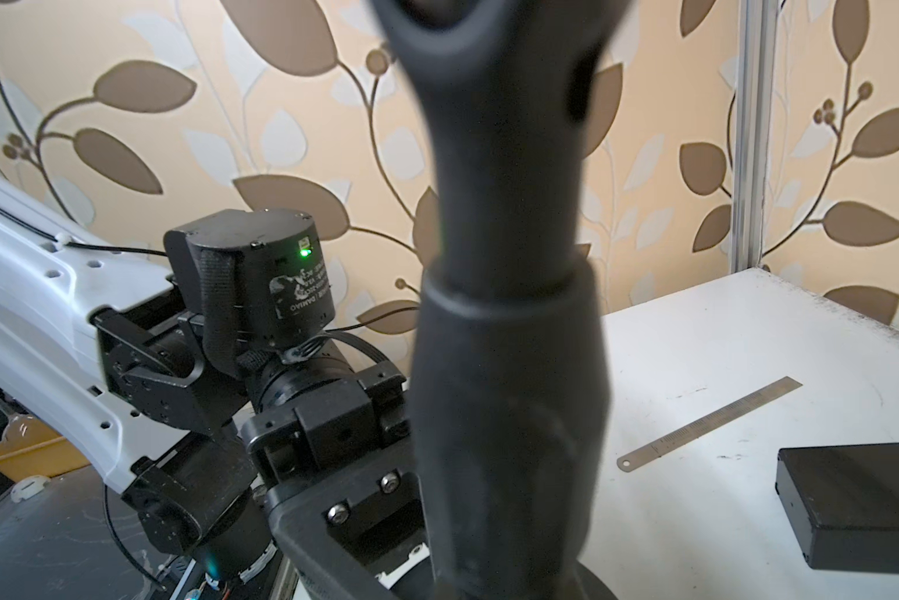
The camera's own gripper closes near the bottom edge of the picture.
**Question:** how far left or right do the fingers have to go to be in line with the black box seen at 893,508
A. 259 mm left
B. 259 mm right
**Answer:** B. 259 mm right

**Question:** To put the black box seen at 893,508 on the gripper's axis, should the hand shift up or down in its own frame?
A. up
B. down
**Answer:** B. down

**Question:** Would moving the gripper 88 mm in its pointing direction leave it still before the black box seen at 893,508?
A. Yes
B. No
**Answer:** A. Yes

